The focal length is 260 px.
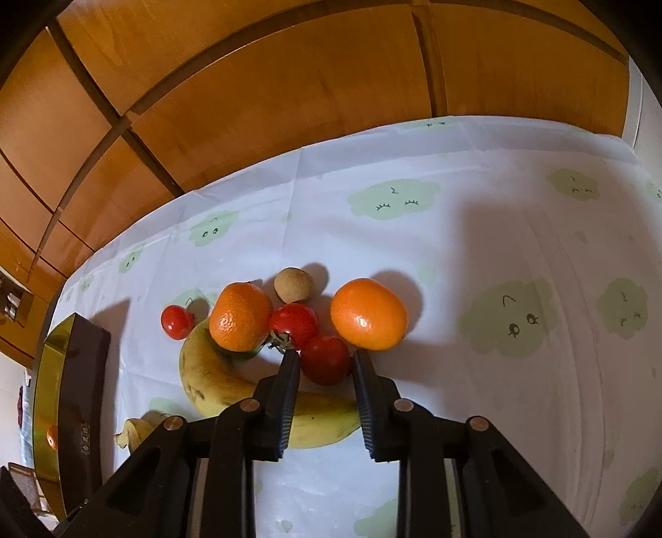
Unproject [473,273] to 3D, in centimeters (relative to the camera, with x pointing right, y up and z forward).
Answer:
(8.8, 0.9, 13.3)

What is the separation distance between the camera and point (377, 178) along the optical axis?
0.648 feet

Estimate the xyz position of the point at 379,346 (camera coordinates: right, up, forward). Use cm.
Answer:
(2.5, -2.7, 11.6)

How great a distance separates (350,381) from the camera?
128 millimetres

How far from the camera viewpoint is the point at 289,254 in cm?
18.5

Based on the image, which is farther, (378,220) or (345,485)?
(378,220)

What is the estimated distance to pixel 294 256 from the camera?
7.16 inches

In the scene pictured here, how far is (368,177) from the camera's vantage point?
0.659 ft

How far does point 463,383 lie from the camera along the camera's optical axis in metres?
0.108

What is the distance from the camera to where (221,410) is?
4.35 inches

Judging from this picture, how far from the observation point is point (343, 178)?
21.0 centimetres

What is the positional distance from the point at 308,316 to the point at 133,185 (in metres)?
0.395

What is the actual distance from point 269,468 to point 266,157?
324 millimetres

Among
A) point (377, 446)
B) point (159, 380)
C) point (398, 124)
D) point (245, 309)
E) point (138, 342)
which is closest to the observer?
point (377, 446)

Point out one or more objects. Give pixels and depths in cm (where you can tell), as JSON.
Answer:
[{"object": "small brown fruit", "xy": [293, 284], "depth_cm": 14.9}, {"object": "orange fruit", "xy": [52, 437]}]

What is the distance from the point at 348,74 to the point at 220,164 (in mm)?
202

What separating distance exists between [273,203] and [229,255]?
0.202 feet

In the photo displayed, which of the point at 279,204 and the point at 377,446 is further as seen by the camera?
the point at 279,204
